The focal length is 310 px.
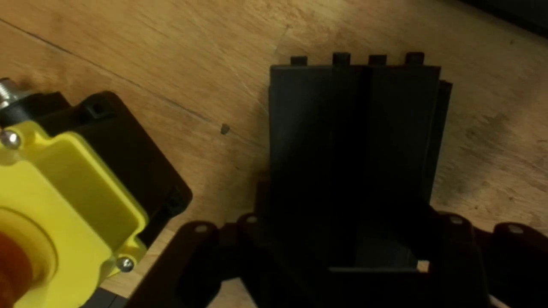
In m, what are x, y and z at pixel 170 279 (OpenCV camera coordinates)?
(-0.029, 0.035, 0.087)

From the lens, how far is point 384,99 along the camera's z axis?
0.123 metres

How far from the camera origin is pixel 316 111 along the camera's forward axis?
0.131 m

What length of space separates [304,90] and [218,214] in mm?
104

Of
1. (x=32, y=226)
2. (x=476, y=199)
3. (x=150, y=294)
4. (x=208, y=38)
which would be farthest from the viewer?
(x=476, y=199)

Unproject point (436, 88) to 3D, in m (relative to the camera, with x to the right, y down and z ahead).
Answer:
(0.063, -0.026, 0.122)

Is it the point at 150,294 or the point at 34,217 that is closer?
the point at 150,294

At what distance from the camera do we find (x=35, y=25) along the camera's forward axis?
6.38 inches

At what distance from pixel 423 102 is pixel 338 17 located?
5.9 centimetres

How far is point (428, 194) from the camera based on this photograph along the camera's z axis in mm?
169

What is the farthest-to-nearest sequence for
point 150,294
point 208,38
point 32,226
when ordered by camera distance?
point 208,38 → point 32,226 → point 150,294

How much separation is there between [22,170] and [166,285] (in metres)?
0.074

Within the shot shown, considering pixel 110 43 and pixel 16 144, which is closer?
pixel 16 144

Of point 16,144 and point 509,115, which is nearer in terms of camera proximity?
point 16,144

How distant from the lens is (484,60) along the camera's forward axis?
15.2cm

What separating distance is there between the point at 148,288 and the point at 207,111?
10.6cm

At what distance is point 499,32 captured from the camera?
147 mm

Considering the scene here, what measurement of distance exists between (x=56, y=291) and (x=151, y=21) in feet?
0.428

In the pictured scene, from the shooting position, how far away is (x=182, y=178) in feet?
0.614

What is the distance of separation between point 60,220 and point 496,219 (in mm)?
219

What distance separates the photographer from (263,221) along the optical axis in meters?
0.120

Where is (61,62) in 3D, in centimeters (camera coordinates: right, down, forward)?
(-11.4, -5.0, 16.8)

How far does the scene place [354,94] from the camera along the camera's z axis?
13.0 cm
